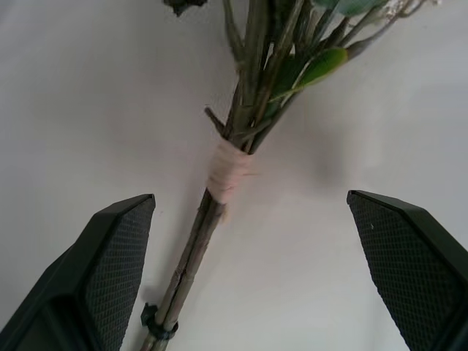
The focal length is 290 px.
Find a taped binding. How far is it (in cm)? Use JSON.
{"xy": [227, 172], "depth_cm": 10.3}
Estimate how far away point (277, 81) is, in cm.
8.9
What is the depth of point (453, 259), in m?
0.061
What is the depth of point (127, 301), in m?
0.078
